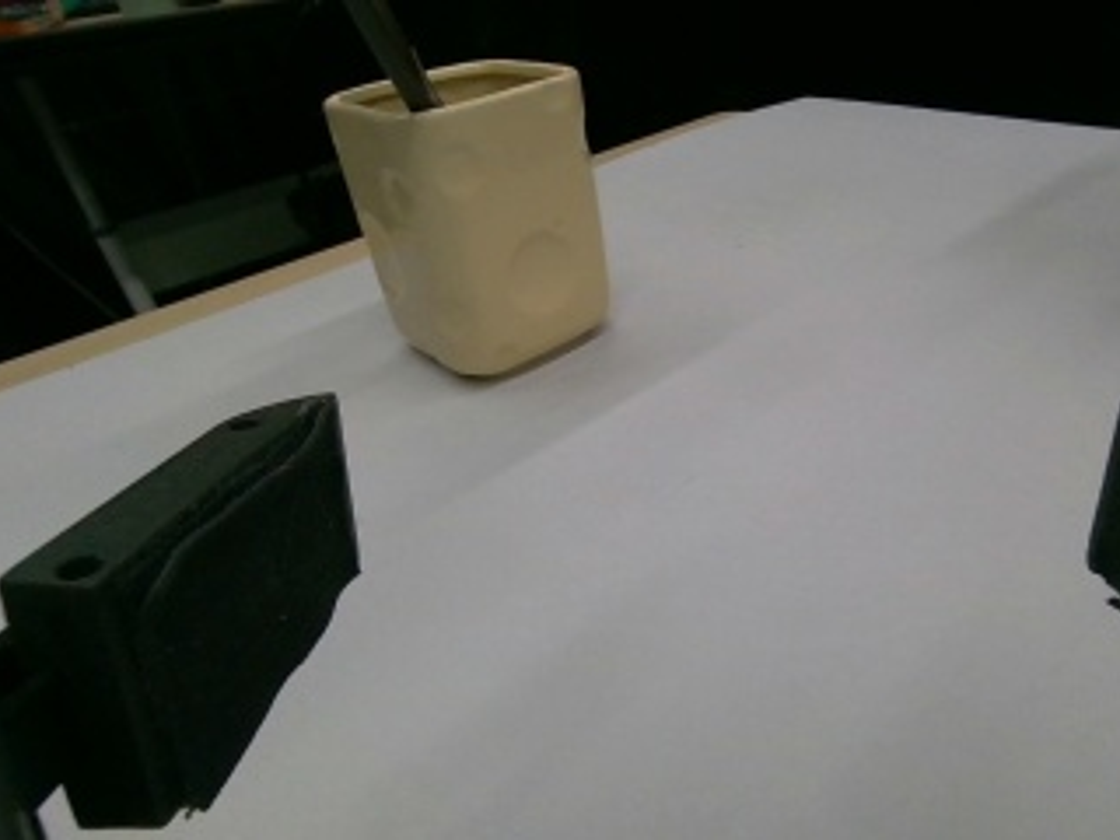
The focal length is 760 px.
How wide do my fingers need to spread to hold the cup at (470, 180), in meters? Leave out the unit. 0.095
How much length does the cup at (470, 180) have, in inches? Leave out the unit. 5.3
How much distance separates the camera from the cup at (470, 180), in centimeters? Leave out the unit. 27.4
